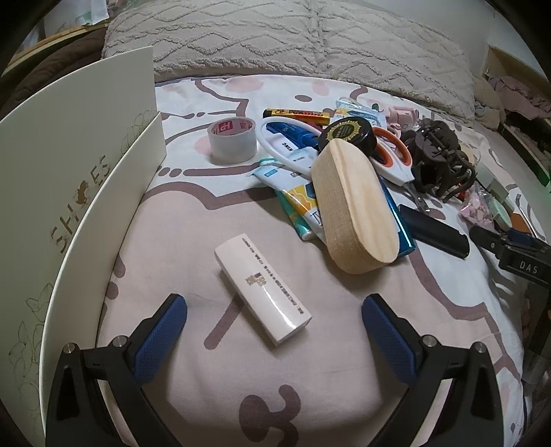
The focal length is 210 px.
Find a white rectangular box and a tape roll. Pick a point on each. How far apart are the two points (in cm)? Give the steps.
White rectangular box: at (262, 288), depth ≈ 9.0 cm
Tape roll: at (232, 139), depth ≈ 15.7 cm
Difference across the image ≈ 10.5 cm
Depth difference = 15.7 − 9.0 = 6.7 cm
Straight-line distance = √(difference across the image² + depth difference²) = √(10.5² + 6.7²) = 12.5 cm
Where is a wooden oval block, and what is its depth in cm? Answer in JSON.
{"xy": [355, 206], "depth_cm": 10.1}
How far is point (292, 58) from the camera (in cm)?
38.5
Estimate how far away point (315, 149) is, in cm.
16.8
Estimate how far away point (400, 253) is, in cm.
11.0
